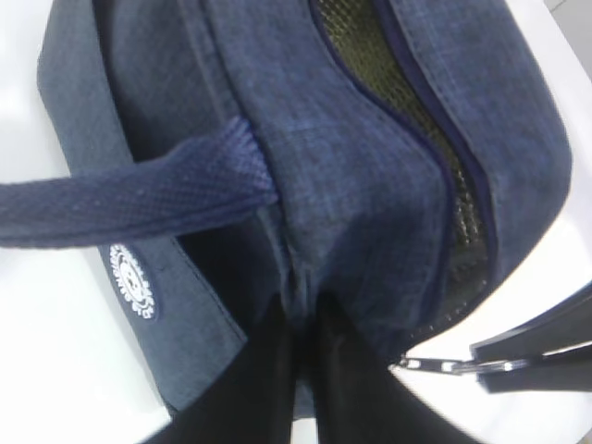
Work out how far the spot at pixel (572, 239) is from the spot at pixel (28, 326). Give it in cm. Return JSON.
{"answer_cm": 48.2}
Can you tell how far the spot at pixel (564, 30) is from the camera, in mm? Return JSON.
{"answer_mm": 590}
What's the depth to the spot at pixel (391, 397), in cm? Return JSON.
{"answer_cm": 7.3}
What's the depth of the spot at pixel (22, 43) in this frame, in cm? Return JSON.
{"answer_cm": 31.5}
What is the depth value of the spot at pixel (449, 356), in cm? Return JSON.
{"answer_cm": 36.6}
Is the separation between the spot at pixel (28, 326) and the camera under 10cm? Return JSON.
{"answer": false}
